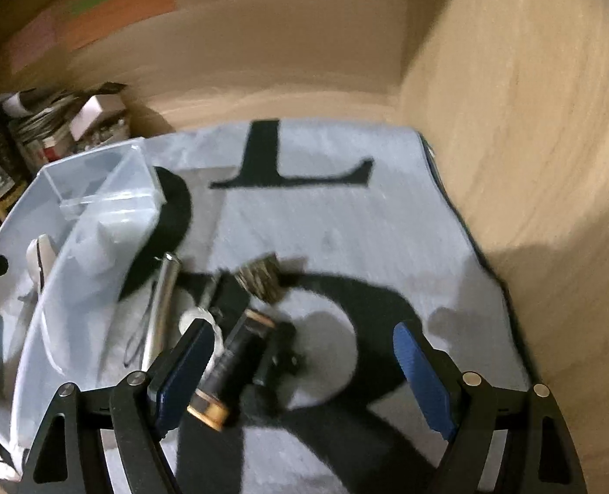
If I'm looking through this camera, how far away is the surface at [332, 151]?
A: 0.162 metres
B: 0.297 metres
B
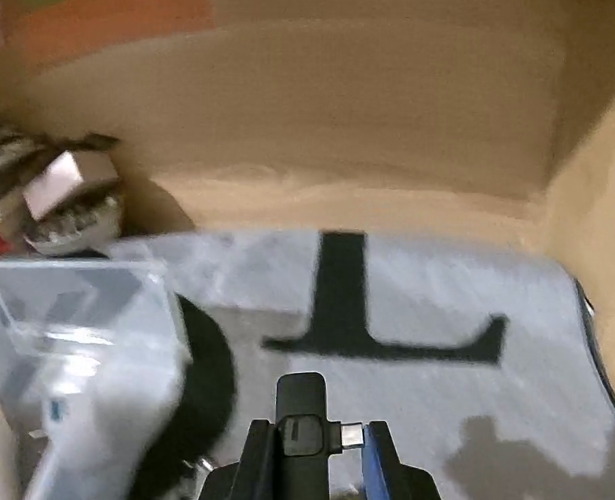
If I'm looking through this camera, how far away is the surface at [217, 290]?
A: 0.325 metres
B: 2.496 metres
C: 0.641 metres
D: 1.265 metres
A
